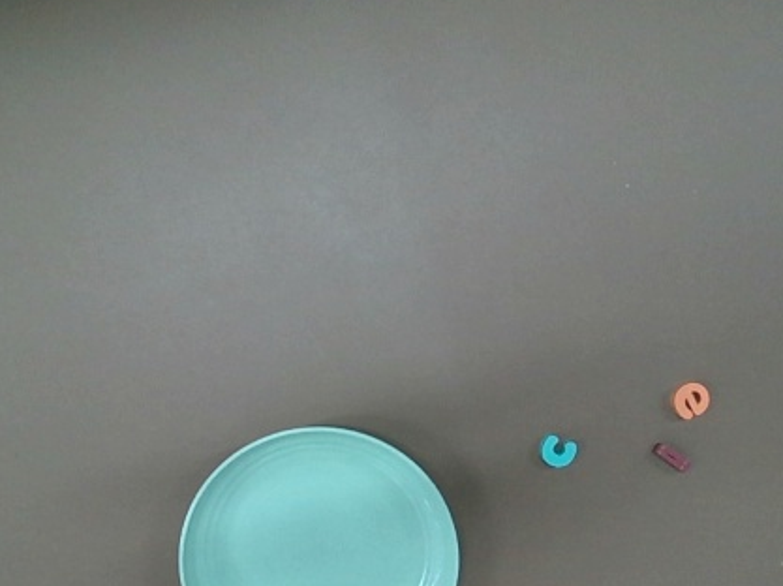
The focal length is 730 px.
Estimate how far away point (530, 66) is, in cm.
49.3
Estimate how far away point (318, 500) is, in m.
0.528
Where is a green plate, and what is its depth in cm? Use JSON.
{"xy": [318, 551], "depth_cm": 53.3}
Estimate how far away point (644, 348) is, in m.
0.519
